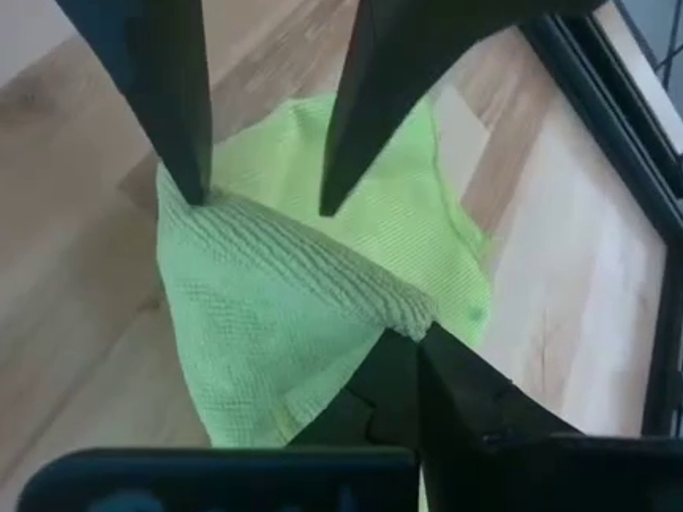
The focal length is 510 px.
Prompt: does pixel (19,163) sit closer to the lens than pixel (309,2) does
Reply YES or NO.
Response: YES

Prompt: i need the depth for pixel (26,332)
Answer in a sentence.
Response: It's about 15.4 centimeters away.

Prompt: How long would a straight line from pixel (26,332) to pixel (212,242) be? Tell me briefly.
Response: Approximately 8.1 centimeters.

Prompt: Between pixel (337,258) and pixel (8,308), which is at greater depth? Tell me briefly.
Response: Pixel (8,308), by depth.

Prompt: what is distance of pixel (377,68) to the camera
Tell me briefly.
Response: About 9.6 centimeters.

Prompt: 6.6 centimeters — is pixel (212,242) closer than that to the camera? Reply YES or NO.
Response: NO

